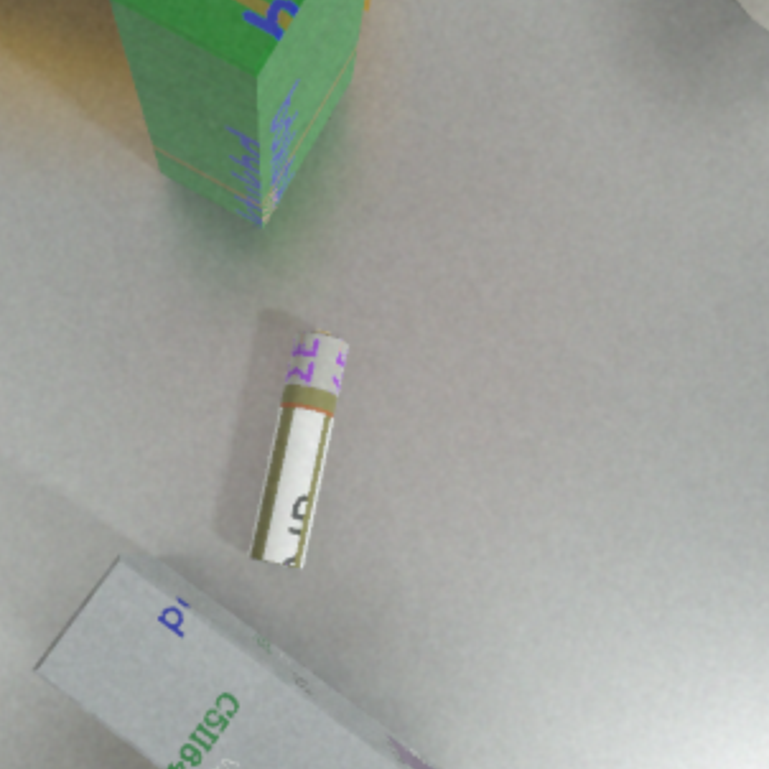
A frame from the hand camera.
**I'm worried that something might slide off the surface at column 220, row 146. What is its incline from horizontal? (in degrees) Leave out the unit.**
90

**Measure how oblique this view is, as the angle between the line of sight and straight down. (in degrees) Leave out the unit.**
12

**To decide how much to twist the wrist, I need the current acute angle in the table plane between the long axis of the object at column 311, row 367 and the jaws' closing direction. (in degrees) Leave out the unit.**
77

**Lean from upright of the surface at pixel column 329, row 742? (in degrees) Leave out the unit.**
90

